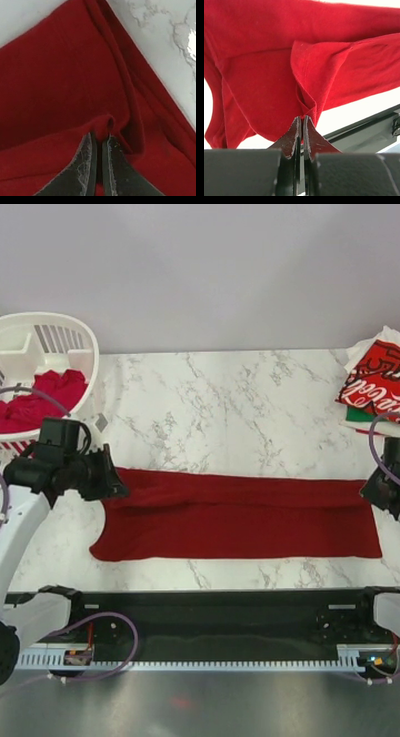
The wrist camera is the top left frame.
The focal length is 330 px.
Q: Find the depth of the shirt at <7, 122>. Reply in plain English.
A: Close to 228 mm.
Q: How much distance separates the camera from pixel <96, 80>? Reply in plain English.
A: That's 208 mm.
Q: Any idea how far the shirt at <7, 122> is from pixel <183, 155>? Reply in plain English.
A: About 123 mm apart.
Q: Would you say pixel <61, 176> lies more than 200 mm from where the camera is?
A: No.
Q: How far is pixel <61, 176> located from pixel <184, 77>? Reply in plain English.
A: About 132 mm apart.
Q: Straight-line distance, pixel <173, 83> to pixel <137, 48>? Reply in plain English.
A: Estimated: 32 mm.
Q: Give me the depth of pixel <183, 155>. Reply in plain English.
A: Around 211 mm.
